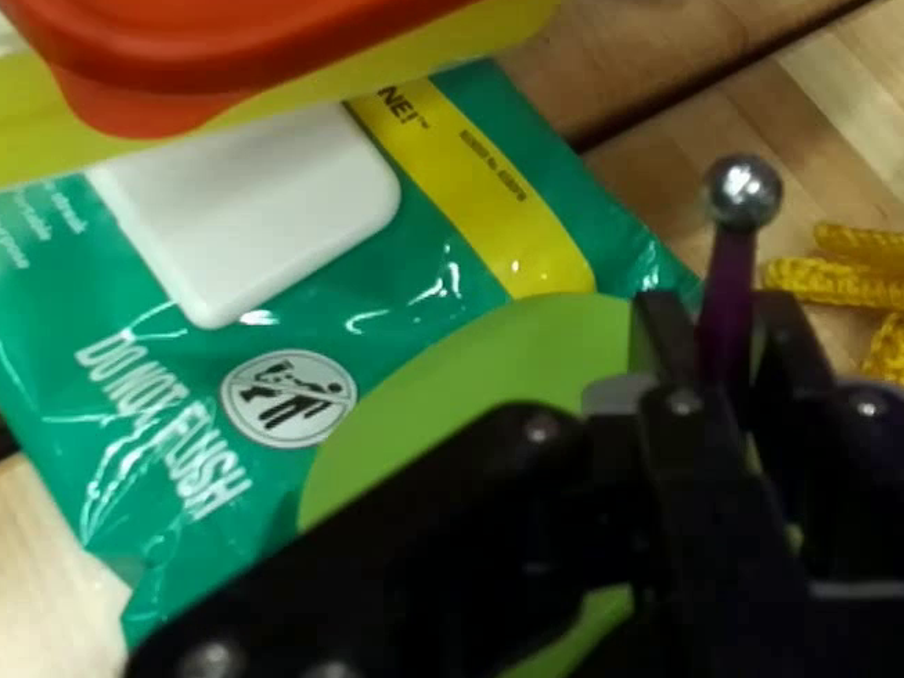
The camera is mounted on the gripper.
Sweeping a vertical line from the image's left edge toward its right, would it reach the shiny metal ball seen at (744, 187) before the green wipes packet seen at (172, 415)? no
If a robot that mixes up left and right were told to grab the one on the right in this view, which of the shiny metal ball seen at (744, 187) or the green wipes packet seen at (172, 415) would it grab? the green wipes packet
